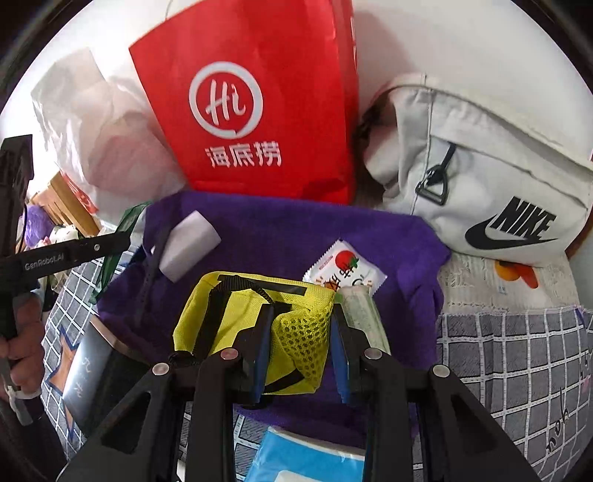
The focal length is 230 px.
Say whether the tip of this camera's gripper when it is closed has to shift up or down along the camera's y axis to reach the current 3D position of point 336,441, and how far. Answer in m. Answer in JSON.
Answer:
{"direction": "down", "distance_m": 0.079}

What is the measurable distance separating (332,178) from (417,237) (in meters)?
0.104

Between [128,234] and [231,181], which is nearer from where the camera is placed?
[128,234]

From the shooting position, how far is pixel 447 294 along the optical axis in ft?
0.646

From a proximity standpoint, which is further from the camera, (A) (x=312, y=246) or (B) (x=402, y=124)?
(A) (x=312, y=246)

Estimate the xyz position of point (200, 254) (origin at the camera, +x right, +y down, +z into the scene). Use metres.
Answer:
(-0.118, 0.003, 0.250)

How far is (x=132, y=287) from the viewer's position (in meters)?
0.222

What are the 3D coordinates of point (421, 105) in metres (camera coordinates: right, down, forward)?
(0.108, -0.131, 0.153)

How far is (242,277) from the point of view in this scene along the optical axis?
0.148 m

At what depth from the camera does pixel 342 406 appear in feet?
0.484

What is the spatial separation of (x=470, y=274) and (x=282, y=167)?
240 mm

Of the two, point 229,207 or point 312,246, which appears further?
point 229,207

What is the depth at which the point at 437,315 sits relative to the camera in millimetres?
170

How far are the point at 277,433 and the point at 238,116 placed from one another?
0.257 metres

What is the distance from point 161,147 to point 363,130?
0.293 m

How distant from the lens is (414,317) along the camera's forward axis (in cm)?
16.8

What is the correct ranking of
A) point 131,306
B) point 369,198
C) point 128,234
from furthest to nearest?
point 369,198
point 131,306
point 128,234

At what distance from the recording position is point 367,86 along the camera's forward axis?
0.743 ft

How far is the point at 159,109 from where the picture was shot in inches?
7.63

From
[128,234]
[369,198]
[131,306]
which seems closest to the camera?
[128,234]

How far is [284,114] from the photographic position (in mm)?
179

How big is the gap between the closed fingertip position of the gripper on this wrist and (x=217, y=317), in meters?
0.055

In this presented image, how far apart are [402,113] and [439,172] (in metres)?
0.066

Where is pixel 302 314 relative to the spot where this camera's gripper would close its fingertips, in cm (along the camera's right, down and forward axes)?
(-0.1, -0.8, -2.7)

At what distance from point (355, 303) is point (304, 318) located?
59 mm

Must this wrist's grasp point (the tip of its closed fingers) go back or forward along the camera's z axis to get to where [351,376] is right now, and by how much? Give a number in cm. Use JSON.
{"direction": "back", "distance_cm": 6.2}

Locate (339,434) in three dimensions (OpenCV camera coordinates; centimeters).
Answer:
(2.4, 11.7, 11.1)
